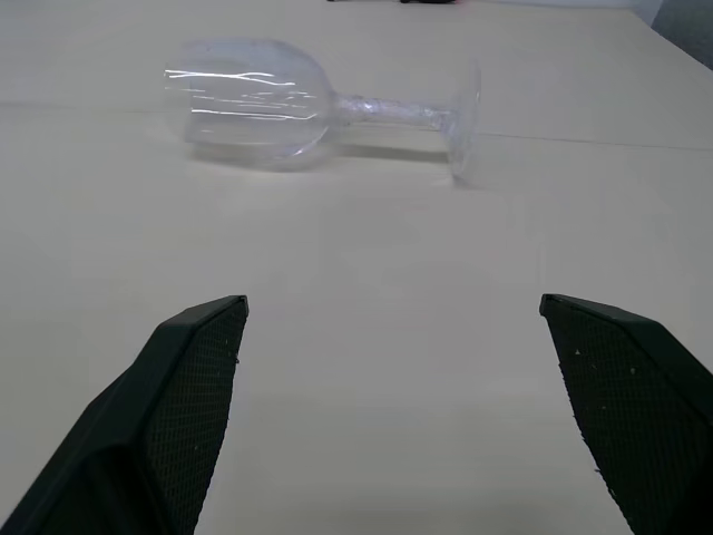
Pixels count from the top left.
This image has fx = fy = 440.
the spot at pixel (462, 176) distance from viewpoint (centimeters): 28.7
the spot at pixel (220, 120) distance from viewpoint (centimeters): 28.2
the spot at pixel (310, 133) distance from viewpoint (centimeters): 28.6
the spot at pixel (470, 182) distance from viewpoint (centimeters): 28.4
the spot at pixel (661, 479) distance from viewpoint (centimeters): 6.4
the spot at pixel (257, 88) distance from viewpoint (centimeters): 27.4
